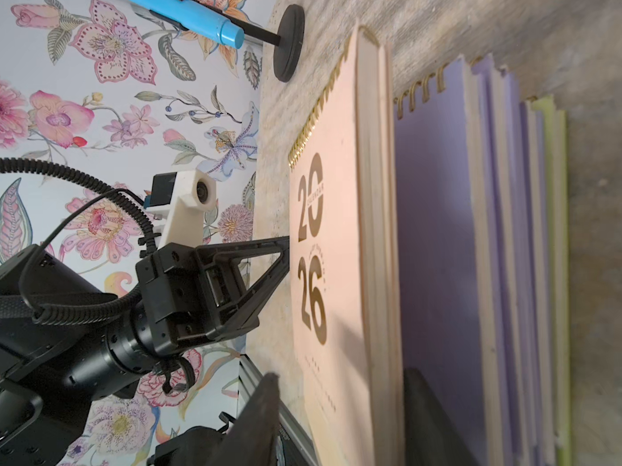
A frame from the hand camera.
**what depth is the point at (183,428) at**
The point at (183,428) sits about 26.3 inches away.

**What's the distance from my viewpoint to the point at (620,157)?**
The depth is 4.4 inches.

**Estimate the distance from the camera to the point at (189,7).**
Depth: 15.5 inches.

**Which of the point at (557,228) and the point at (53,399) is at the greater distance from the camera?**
The point at (53,399) is the more distant one.

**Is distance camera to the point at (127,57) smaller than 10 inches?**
No

